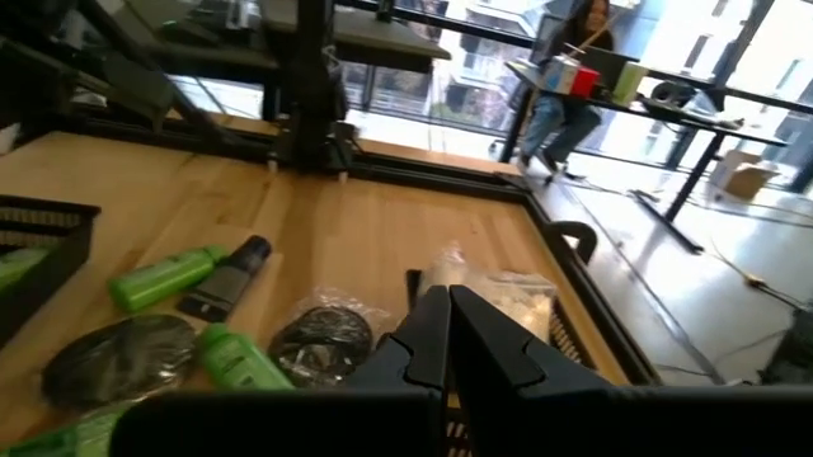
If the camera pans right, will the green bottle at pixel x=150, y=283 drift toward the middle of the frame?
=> no
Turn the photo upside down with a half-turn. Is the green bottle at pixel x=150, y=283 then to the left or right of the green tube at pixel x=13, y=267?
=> left
